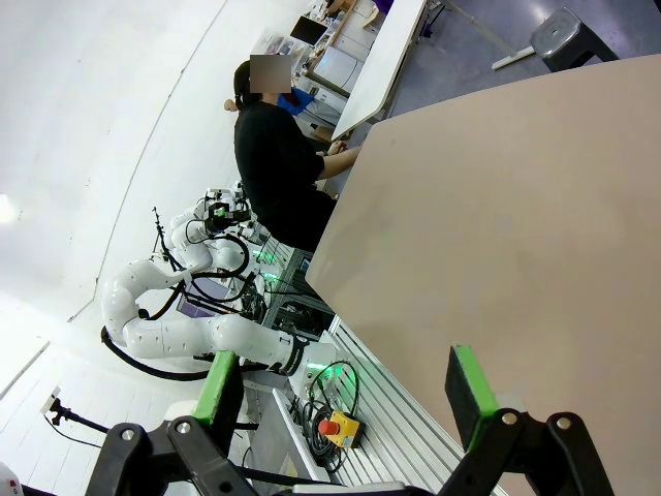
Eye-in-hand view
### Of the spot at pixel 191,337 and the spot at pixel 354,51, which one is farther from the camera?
spot at pixel 354,51

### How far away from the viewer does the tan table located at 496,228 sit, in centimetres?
54

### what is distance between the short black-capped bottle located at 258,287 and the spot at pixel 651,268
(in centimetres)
not found

